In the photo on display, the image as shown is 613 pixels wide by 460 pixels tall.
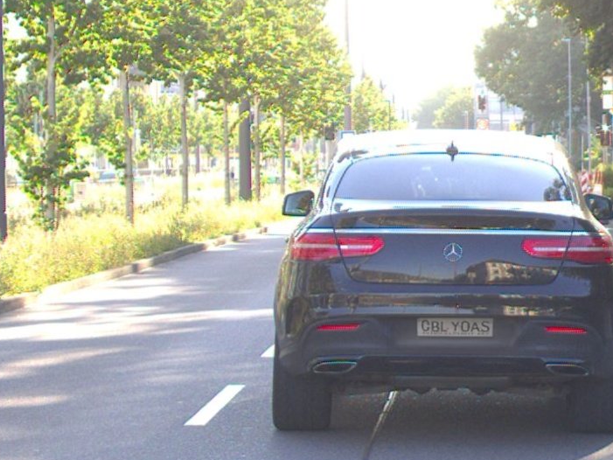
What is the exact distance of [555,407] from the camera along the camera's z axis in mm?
16622

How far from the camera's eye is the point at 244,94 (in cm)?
7328

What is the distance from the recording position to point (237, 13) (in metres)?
62.6

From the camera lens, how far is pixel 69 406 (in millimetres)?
19276

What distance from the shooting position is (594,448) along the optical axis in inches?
652

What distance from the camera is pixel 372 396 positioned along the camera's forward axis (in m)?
16.6

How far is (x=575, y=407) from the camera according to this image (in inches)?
654

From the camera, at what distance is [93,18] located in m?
43.4

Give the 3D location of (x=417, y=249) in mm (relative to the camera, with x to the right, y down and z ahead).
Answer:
(581, 104, 15734)

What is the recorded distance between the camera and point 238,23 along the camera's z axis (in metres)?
62.2
